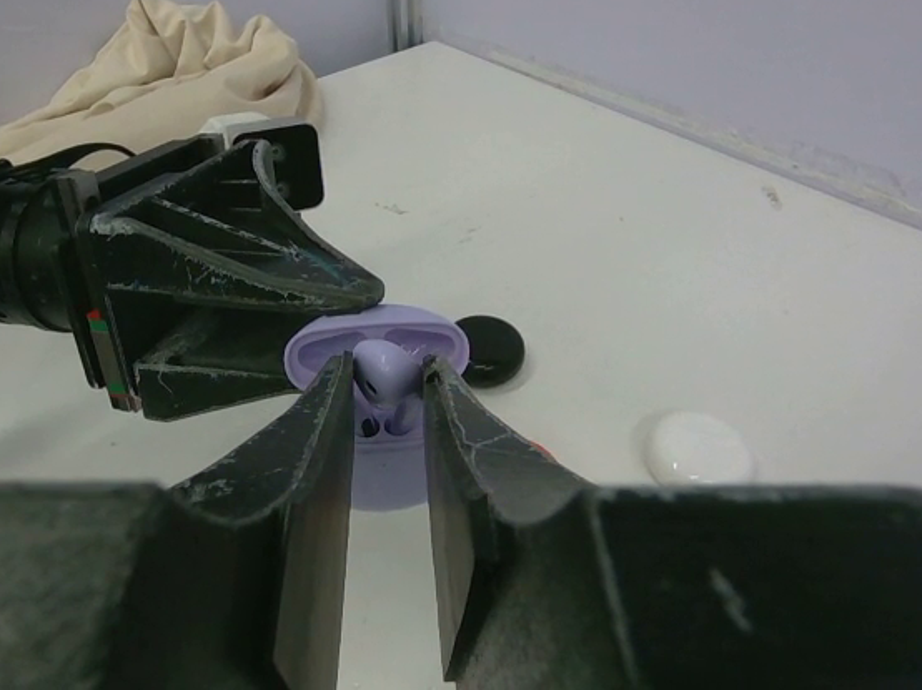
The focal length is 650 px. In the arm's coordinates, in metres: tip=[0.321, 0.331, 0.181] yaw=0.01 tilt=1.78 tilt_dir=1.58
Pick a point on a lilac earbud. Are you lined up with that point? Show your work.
Lilac earbud: at (385, 371)
Where the gripper would land if lowered vertically: (389, 366)
Gap right in the picture ≈ -0.001 m
Gap up in the picture ≈ -0.003 m
Picture right, in the arm's axes = (cos(yaw), sin(yaw)) = (cos(0.01), sin(0.01)) = (1.000, 0.010)
Picture up, in the arm's axes = (-sin(yaw), cos(yaw)) = (-0.010, 1.000)
Move = gap right · picture right + gap up · picture up = -0.001 · (1.000, 0.010) + (-0.003) · (-0.010, 1.000) = (-0.001, -0.003) m
New position = tip + move = (0.321, 0.331) + (-0.001, -0.003) = (0.320, 0.328) m
Length of the move = √((-0.001)² + (-0.003)²) = 0.003 m
Lined up (within 0.02 m)? 0.003 < 0.02, so yes
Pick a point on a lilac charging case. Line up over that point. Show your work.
Lilac charging case: at (398, 331)
Where the gripper would land if lowered vertically: (389, 366)
Gap right in the picture ≈ 0.002 m
Gap up in the picture ≈ 0.018 m
Picture right, in the arm's axes = (cos(yaw), sin(yaw)) = (cos(0.01), sin(0.01)) = (1.000, 0.010)
Picture up, in the arm's axes = (-sin(yaw), cos(yaw)) = (-0.010, 1.000)
Move = gap right · picture right + gap up · picture up = 0.002 · (1.000, 0.010) + 0.018 · (-0.010, 1.000) = (0.002, 0.018) m
New position = tip + move = (0.321, 0.331) + (0.002, 0.018) = (0.323, 0.349) m
Length of the move = √(0.002² + 0.018²) = 0.018 m
Lined up already (within 0.02 m)? 0.018 < 0.02, so yes
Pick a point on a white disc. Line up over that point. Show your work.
White disc: at (693, 446)
Where the gripper would land if lowered vertically: (389, 366)
Gap right in the picture ≈ 0.141 m
Gap up in the picture ≈ 0.090 m (measured in the arm's xy plane; from this camera angle, the point appears below the landing spot)
Picture right, in the arm's axes = (cos(yaw), sin(yaw)) = (cos(0.01), sin(0.01)) = (1.000, 0.010)
Picture up, in the arm's axes = (-sin(yaw), cos(yaw)) = (-0.010, 1.000)
Move = gap right · picture right + gap up · picture up = 0.141 · (1.000, 0.010) + 0.090 · (-0.010, 1.000) = (0.140, 0.091) m
New position = tip + move = (0.321, 0.331) + (0.140, 0.091) = (0.461, 0.422) m
Length of the move = √(0.140² + 0.091²) = 0.167 m
Lined up already (within 0.02 m)? 0.167 ≥ 0.02, so no
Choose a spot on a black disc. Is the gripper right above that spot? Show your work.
Black disc: at (490, 345)
Where the gripper would land if lowered vertically: (389, 366)
Gap right in the picture ≈ 0.052 m
Gap up in the picture ≈ 0.164 m
Picture right, in the arm's axes = (cos(yaw), sin(yaw)) = (cos(0.01), sin(0.01)) = (1.000, 0.010)
Picture up, in the arm's axes = (-sin(yaw), cos(yaw)) = (-0.010, 1.000)
Move = gap right · picture right + gap up · picture up = 0.052 · (1.000, 0.010) + 0.164 · (-0.010, 1.000) = (0.050, 0.165) m
New position = tip + move = (0.321, 0.331) + (0.050, 0.165) = (0.371, 0.496) m
Length of the move = √(0.050² + 0.165²) = 0.172 m
Lined up (within 0.02 m)? 0.172 ≥ 0.02, so no
